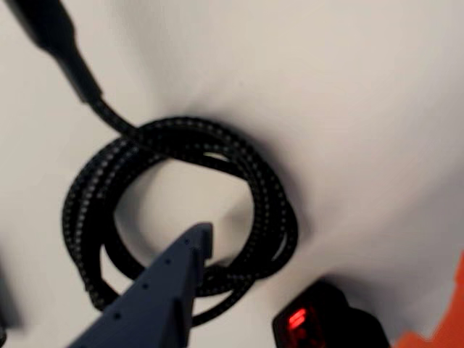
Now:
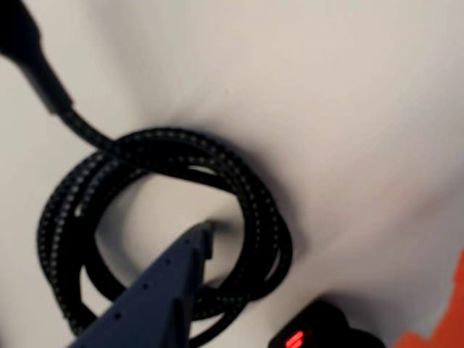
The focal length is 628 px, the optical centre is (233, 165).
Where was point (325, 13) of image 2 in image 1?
[335, 13]
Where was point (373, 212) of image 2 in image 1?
[374, 199]
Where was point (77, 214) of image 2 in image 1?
[99, 196]
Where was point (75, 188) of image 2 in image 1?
[100, 171]
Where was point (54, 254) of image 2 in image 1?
[79, 232]
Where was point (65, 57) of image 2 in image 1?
[91, 49]
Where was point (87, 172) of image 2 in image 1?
[111, 156]
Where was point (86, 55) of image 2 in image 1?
[111, 47]
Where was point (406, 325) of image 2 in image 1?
[402, 305]
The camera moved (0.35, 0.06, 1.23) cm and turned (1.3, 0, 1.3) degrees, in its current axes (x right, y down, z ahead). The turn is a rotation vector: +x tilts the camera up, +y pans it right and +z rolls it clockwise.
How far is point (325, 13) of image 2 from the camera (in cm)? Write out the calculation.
In image 1: (335, 13)
Lens distortion: small
Corrected for the turn = (335, 13) rotated by (-1.3, 0, -1.3) degrees = (331, 26)
Parallax in y = 26 − 13 = 13 px
Pixels from centre = 26 − 165 = -139 px
Depth = (focal length × move down − pixels from centre × move ahead) ÷ parallax = (628 × 0.06 − (-139) × 1.23) ÷ 13 = (37.68 − (-170.97)) ÷ 13 = 208.65 ÷ 13 = 16.1 cm
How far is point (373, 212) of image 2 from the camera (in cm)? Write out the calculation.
In image 1: (374, 199)
Lens distortion: small
Corrected for the turn = (374, 199) rotated by (-1.3, 0, -1.3) degrees = (375, 210)
Parallax in x = 375 − 373 = 2 px, too small to triangulate
Estimated depth ≈ 16.8 cm
